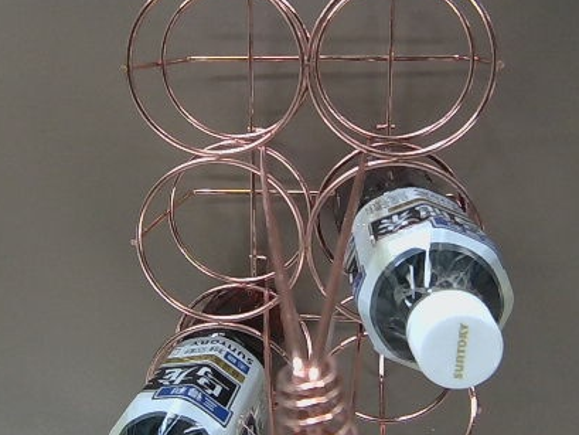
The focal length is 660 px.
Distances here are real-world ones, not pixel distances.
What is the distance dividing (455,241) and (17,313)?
1.181 ft

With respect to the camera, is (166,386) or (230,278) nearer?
(166,386)

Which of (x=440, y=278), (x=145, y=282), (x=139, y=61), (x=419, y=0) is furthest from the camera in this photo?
(x=145, y=282)

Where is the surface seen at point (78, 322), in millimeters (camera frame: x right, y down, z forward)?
(-157, 78, 492)

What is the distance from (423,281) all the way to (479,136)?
19.2cm

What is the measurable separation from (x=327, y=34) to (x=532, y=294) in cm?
21.8

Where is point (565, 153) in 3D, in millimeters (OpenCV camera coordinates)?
(175, -41, 421)

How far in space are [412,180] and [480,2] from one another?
137mm

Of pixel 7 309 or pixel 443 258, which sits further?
pixel 7 309

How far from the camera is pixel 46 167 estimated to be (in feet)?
1.546

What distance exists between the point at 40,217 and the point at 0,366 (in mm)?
125

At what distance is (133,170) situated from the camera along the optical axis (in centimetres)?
46.3

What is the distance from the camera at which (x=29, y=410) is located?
512 mm

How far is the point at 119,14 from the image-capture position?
1.453 feet

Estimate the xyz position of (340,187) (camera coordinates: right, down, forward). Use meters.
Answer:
(0.034, -0.020, 0.436)

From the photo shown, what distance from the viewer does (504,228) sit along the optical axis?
17.14 inches

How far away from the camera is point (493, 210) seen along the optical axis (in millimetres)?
434

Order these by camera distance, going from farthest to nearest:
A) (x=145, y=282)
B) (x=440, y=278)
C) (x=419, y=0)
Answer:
(x=145, y=282)
(x=419, y=0)
(x=440, y=278)

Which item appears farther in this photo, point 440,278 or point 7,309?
point 7,309

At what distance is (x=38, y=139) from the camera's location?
46.8cm

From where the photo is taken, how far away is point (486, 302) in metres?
0.262

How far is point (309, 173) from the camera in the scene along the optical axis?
0.446 metres

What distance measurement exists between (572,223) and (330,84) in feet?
0.591
